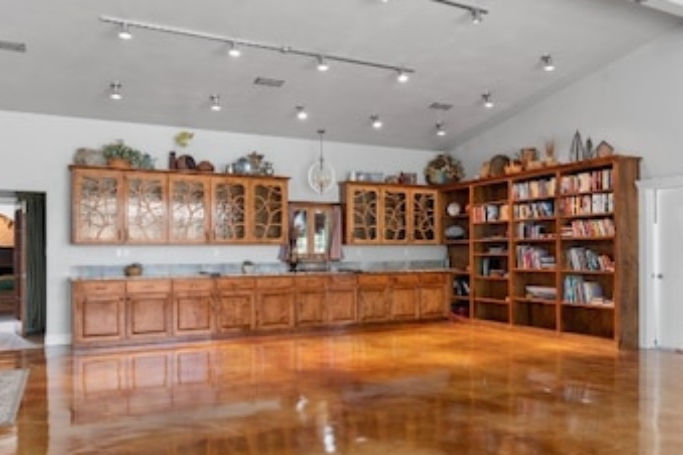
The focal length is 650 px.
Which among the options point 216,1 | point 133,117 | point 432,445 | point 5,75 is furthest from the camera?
point 133,117

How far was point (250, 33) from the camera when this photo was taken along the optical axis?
6769mm

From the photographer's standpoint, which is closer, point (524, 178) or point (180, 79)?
point (180, 79)

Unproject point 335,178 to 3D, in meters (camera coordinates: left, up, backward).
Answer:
(0.07, 0.76, -10.22)

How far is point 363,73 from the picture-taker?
795cm

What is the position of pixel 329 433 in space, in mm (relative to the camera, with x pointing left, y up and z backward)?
(72, -1363, -4236)

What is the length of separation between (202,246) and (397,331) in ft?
10.0

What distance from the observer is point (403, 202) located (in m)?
10.5

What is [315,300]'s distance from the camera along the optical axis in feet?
30.8

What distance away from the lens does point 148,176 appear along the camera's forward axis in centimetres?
873

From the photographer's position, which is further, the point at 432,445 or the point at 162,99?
the point at 162,99

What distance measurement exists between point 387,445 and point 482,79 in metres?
5.70

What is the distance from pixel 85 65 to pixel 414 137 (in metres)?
5.07

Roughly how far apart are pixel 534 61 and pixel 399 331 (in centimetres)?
420

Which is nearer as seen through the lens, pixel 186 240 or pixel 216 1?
pixel 216 1

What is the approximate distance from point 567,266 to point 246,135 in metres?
4.92

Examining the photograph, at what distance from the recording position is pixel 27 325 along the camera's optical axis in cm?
1009

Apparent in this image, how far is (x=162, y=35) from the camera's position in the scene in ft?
22.1

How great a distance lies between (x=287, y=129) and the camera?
31.6 feet

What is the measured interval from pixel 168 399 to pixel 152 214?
154 inches

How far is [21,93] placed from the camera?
7.99 meters

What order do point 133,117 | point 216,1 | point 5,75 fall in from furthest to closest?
1. point 133,117
2. point 5,75
3. point 216,1

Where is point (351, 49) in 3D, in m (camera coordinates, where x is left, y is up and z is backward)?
(-0.13, 1.97, -7.27)
